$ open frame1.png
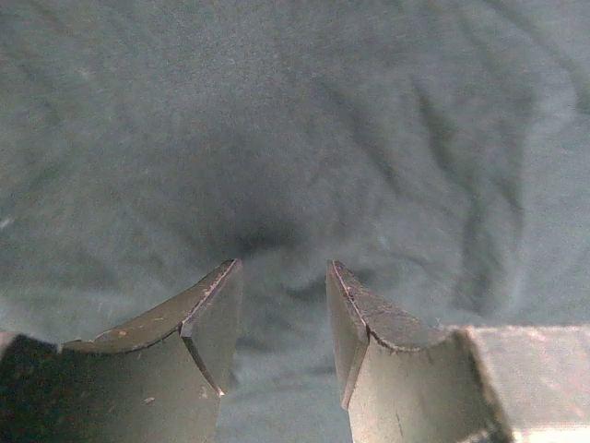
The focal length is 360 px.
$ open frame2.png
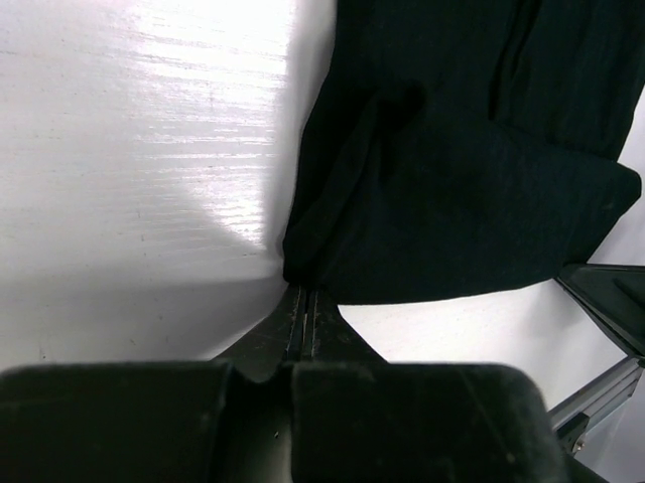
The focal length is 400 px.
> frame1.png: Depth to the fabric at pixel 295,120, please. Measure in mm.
139 mm.
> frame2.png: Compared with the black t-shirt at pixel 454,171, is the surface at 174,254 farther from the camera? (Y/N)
N.
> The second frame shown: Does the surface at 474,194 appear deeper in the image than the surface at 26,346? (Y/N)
Y.
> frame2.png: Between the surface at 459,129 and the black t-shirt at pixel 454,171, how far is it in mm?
18 mm.
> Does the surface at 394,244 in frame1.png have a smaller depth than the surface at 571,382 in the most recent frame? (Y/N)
Y.
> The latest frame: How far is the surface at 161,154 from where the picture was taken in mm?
107 mm.
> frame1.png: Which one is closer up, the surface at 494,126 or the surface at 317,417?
The surface at 494,126.
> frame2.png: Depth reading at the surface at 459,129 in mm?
159 mm.
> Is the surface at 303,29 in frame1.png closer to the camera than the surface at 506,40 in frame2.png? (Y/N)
Y.
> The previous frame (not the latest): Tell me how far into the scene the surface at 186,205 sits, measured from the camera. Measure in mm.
149 mm.
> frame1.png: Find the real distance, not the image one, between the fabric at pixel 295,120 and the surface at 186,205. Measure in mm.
56 mm.
